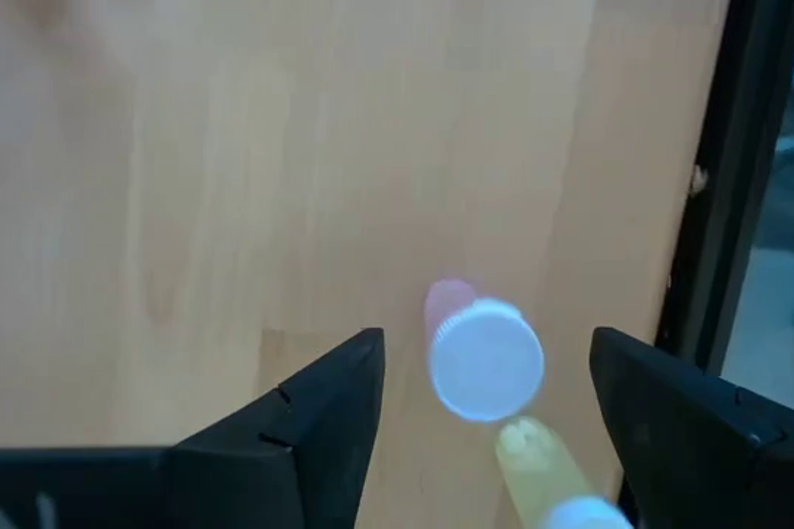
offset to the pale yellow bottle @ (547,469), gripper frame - Right: 0.022 m, down: 0.051 m and forward: 0.018 m
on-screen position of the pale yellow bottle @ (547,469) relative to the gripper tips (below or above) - Below
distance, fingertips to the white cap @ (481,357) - 0.003 m
